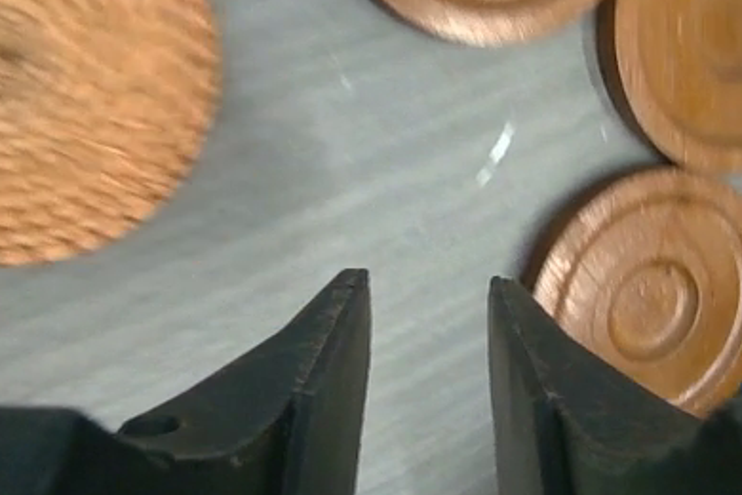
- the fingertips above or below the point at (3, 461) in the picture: above
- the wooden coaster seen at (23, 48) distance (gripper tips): 12.4 cm
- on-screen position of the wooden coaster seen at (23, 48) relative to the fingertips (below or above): above
